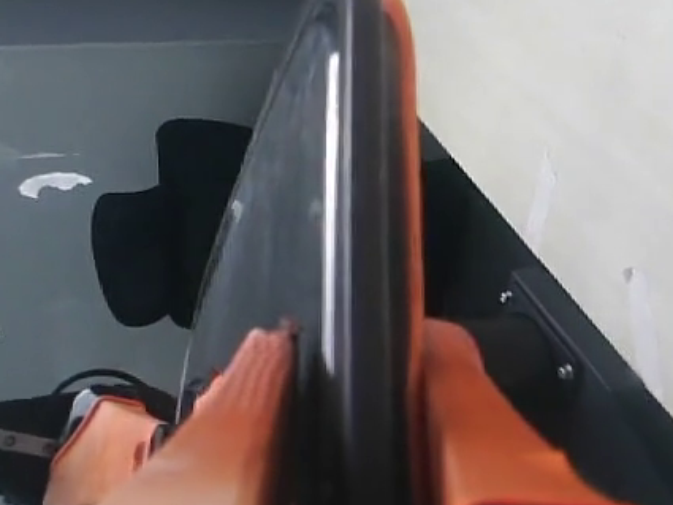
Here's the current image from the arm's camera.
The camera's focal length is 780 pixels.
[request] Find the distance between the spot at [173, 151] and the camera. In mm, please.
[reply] 1326mm
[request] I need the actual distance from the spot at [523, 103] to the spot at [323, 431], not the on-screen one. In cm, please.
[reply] 47.0cm
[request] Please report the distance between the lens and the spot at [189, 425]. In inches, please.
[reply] 3.6in
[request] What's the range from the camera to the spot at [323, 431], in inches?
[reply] 3.6in
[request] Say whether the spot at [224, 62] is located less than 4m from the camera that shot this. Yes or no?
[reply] Yes
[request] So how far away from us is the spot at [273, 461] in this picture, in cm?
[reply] 8.2cm
